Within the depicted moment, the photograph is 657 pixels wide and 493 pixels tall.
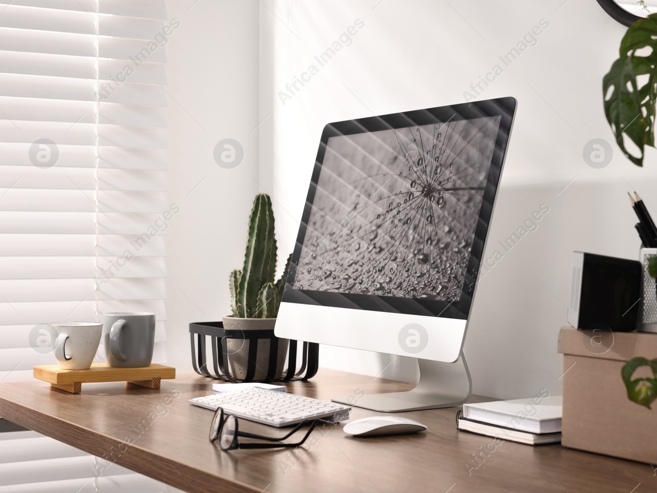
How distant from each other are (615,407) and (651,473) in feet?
0.26

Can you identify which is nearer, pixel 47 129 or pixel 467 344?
pixel 467 344

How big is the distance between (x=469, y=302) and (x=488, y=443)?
0.21 meters

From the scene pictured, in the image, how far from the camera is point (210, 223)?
5.97 feet

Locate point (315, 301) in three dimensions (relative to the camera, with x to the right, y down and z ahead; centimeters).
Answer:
(-2, 10, 120)

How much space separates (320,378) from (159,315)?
1.74 ft

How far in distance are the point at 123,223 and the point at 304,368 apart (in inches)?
25.9

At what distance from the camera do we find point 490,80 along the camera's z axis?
1.22 metres

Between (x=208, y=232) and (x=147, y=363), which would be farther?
(x=208, y=232)

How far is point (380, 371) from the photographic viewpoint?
4.69 feet

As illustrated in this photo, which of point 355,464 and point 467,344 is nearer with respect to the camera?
point 355,464

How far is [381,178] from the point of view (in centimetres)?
119

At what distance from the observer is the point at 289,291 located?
4.16 ft

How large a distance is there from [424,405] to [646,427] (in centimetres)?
38

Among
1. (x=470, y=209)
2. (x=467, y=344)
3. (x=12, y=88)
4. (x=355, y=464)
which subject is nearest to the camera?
(x=355, y=464)

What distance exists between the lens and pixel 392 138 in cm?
119

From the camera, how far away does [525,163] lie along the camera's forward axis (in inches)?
45.5

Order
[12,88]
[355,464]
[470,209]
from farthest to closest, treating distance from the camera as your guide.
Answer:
[12,88], [470,209], [355,464]

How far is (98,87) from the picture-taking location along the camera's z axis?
1663mm

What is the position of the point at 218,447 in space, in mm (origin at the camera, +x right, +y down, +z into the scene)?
(-128, 234, 762)

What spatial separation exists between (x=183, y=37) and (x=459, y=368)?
1184 mm

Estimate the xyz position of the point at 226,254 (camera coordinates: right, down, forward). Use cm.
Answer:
(-29, 2, 184)

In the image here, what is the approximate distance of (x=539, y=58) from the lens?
1130 mm
